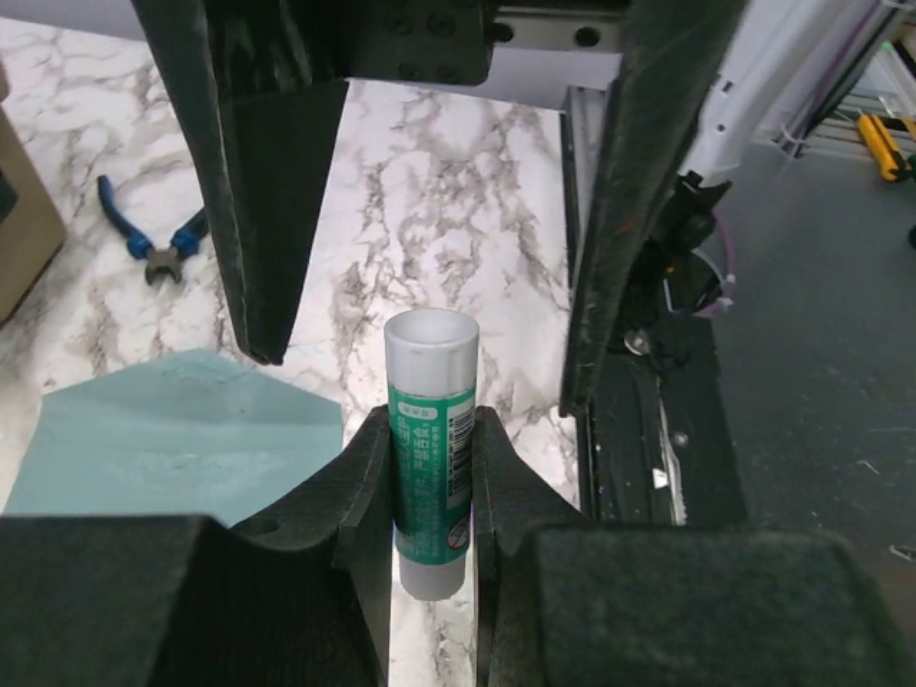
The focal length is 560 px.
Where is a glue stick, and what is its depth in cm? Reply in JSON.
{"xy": [431, 344], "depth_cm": 11.2}
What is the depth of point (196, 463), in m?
0.408
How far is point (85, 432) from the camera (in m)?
0.410
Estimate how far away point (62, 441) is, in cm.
40.4
